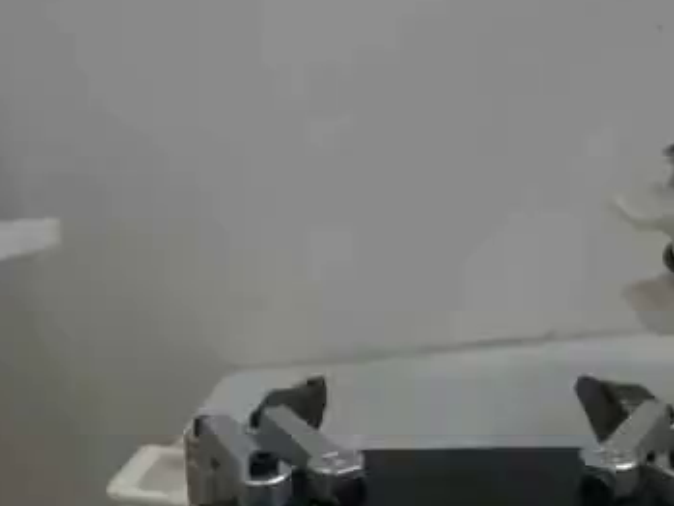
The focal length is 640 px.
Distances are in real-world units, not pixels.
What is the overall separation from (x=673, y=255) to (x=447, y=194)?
12.95 inches

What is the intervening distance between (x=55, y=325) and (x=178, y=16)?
38.8cm

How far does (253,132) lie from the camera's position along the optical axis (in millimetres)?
704

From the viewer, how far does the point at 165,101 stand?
0.709 m

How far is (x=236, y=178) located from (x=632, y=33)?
0.447 m

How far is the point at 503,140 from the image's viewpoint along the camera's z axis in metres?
0.665

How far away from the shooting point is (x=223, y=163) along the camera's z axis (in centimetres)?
71.8

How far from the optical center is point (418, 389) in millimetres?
643

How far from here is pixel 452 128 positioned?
26.40 inches

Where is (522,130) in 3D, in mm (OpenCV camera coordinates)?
(198, -131, 659)

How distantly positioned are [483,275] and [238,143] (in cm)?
30.7

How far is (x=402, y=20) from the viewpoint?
0.649 metres

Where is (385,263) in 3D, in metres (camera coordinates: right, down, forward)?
(0.057, 0.012, 0.721)

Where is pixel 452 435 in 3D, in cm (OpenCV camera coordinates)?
(10.0, 15.5, 53.8)

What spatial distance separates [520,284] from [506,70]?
0.775 ft

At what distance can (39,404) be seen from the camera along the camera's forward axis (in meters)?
0.830

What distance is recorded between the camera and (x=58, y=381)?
0.818 metres

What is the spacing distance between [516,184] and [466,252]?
9.3cm
